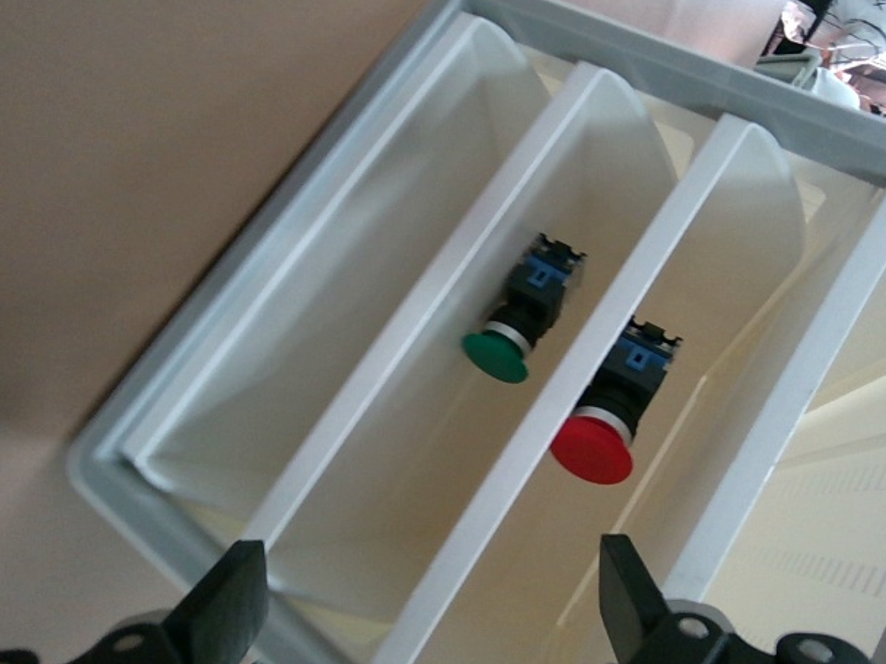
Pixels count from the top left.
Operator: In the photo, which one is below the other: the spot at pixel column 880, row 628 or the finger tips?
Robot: The spot at pixel column 880, row 628.
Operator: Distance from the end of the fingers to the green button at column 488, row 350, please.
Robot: 13.8 centimetres.
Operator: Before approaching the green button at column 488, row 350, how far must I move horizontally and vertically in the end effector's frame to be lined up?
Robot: 1.9 centimetres to the right, 4.4 centimetres up.
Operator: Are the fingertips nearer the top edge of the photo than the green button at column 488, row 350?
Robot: No.
